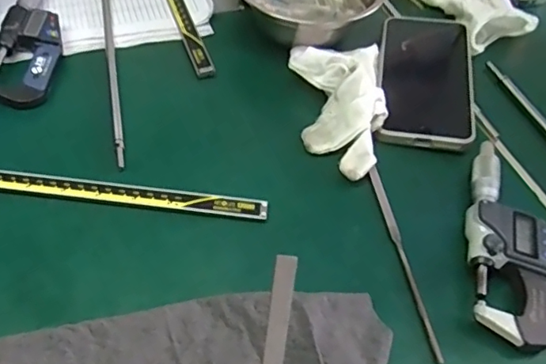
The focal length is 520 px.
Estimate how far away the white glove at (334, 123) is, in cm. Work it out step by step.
Opposite edges: (332, 49), (352, 181)
Real size ≈ 10.4 cm
Size in pixels = √((352 − 332)² + (181 − 49)²) = 134 px
Depth = focal length × real size / size in pixels = 520 × 10.4 / 134 = 40.4 cm
